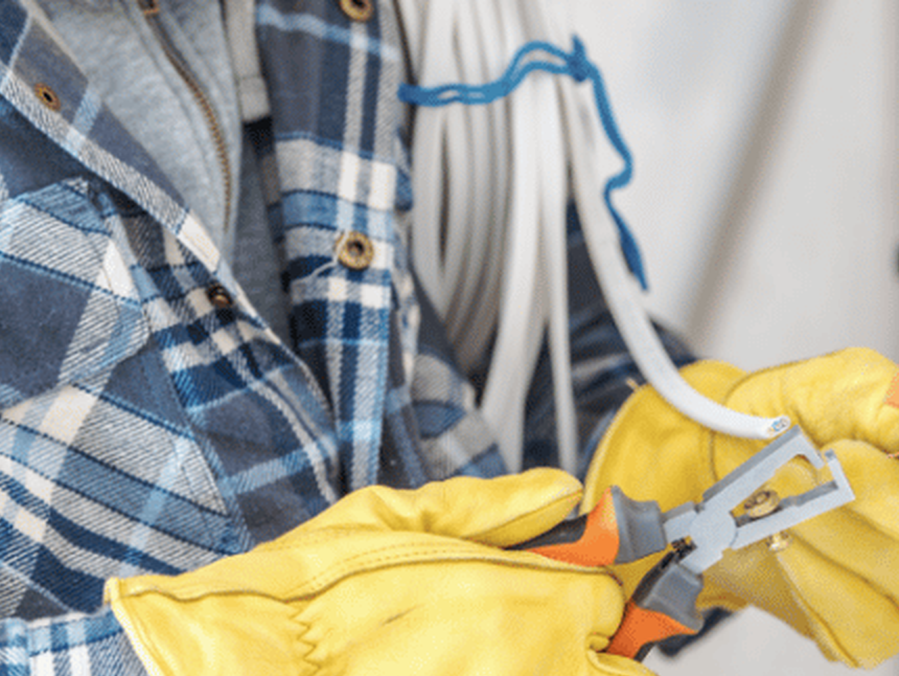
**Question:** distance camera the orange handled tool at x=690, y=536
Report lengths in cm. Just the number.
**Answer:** 65.8

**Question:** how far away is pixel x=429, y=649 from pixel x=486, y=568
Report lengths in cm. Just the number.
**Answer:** 4.0

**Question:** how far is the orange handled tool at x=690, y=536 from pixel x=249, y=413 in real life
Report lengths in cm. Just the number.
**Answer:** 22.9

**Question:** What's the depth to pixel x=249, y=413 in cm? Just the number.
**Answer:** 77.3

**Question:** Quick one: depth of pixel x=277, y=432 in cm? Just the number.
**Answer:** 78.1

